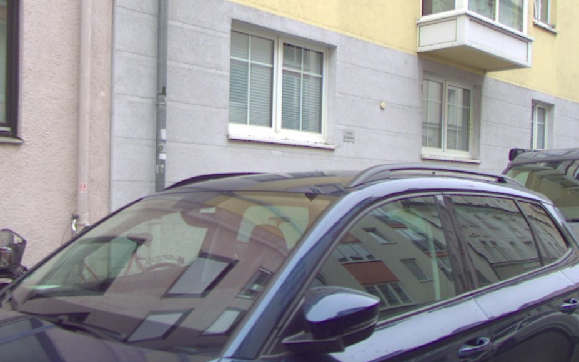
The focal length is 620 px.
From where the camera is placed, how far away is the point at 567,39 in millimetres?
13869

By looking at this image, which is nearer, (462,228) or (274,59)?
(462,228)

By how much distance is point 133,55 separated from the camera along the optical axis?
591 cm

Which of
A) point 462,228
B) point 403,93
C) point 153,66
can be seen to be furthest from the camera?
point 403,93

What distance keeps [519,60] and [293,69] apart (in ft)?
15.8

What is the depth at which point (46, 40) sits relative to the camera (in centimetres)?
526

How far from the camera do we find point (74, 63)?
5.48 meters

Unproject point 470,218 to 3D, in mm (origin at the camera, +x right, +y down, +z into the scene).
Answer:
(680, 140, 2508)

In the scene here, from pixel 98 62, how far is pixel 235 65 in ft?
6.30

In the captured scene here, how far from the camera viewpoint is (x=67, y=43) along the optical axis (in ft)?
17.8

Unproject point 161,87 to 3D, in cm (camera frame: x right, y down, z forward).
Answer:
(-127, -89, 602)

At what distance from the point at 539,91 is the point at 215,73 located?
27.6ft

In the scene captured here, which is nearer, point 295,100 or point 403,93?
point 295,100

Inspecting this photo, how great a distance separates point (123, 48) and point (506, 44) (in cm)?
653

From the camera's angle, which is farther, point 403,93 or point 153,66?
point 403,93

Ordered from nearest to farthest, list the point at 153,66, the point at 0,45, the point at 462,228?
1. the point at 462,228
2. the point at 0,45
3. the point at 153,66

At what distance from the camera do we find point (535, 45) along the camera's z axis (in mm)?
12756

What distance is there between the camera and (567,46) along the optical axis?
13.9m

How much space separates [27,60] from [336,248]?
11.2ft

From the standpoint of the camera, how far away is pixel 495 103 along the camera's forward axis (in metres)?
11.6

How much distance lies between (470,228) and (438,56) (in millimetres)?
7995

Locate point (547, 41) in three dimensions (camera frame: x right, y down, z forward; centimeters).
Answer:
(500, -264, 1313)

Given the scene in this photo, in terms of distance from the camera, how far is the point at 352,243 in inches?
126
